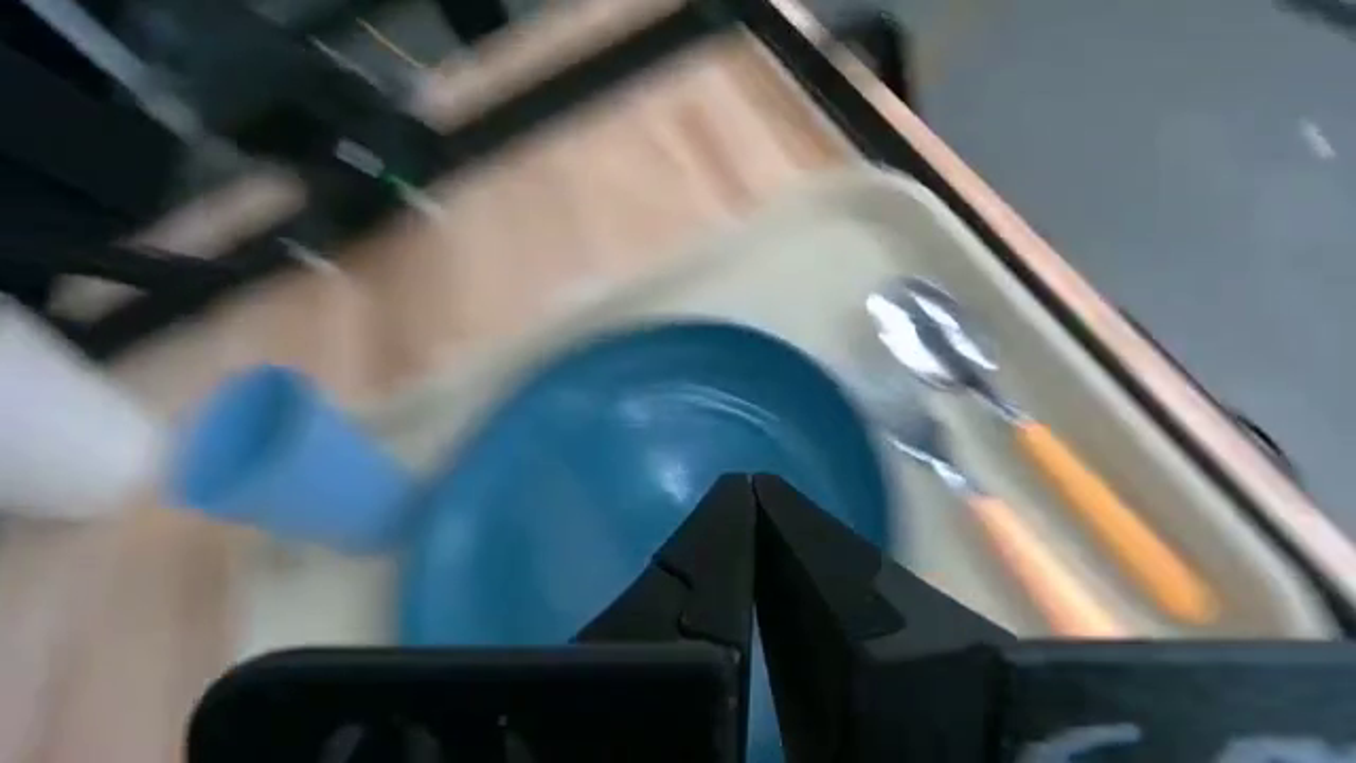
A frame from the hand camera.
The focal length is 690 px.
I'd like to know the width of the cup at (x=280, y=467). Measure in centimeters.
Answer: 7.4 cm.
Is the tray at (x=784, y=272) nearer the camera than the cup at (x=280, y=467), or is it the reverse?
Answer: The cup.
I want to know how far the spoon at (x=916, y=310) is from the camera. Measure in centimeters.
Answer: 36.8 cm.
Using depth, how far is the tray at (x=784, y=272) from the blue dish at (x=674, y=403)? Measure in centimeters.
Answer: 11.0 cm.
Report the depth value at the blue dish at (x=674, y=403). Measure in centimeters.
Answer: 37.1 cm.
